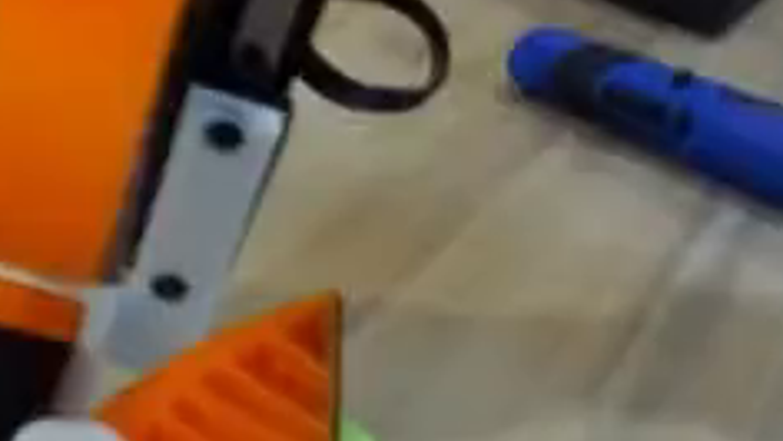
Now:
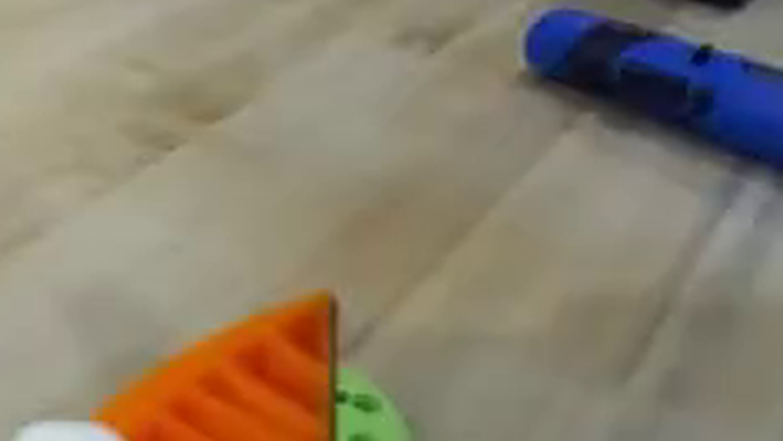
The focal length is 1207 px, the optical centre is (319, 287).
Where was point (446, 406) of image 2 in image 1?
[419, 411]
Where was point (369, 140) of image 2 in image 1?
[351, 145]
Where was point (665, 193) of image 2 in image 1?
[641, 213]
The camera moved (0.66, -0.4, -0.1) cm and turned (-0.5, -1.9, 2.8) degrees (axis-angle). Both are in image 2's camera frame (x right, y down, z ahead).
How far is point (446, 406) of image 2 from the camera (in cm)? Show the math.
Match in image 1: (419, 411)
Lens distortion: small
With the camera's turn undone = (419, 411) rotated by (0.5, 1.9, -2.8) degrees = (465, 395)
Shift in x = 465 - 446 = 19 px
Pixels from centre = 465 - 319 = 146 px
Depth = (focal length · move right - pixels from centre · move ahead) / shift = (1207 · 0.66 - 146 · (-0.1)) / 19 = (796.62 - (-14.6)) / 19 = 811.22 / 19 = 42.7 cm
